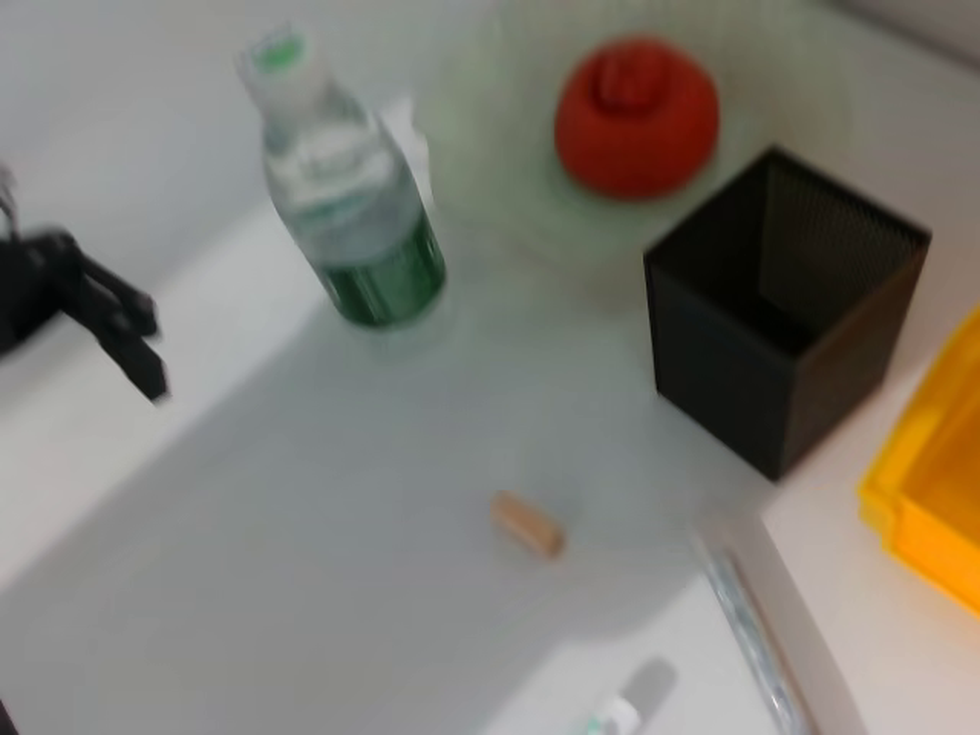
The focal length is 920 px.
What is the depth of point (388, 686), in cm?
38.2
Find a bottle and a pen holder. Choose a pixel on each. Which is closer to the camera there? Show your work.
Bottle: at (339, 176), depth ≈ 37.7 cm
Pen holder: at (781, 290), depth ≈ 41.7 cm
Depths: 37.7 < 41.7
Closer to the camera: bottle
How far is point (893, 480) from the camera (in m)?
0.321
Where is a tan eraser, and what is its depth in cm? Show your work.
Location: (522, 519)
Edge pixels: (495, 499), (561, 549)
Span in pixels = √((561 − 495)² + (549 − 499)²) = 83 px
Actual span ≈ 3.5 cm
Depth = focal length × actual span ÷ span in pixels = 920 × 3.5 ÷ 83 = 38.8 cm
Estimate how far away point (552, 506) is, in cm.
41.0
